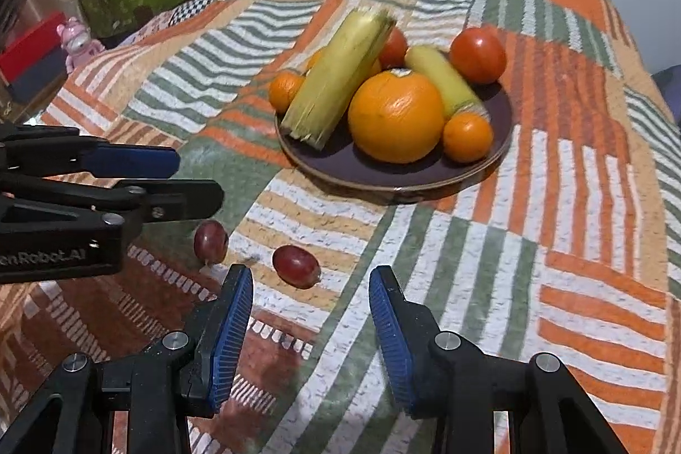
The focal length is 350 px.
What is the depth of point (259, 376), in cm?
15.6
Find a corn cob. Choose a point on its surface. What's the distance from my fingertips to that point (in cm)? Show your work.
Where the fingertips would meet: pixel (310, 288), depth: about 12.9 cm
Corn cob: pixel (316, 110), depth: about 23.0 cm
Forward = object depth - fingertip depth = 23.0 - 12.9 = 10.1 cm
Right of the fingertips: about 0.5 cm
Down from the fingertips: about -9.2 cm
Straight-line distance = sqrt(forward^2 + right^2 + down^2) = sqrt(10.1^2 + 0.5^2 + (-9.2)^2) = 13.7 cm
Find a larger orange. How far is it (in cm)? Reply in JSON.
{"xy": [397, 113], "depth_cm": 20.4}
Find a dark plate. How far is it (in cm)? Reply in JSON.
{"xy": [341, 163], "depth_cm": 24.6}
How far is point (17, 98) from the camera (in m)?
0.74
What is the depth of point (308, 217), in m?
0.23
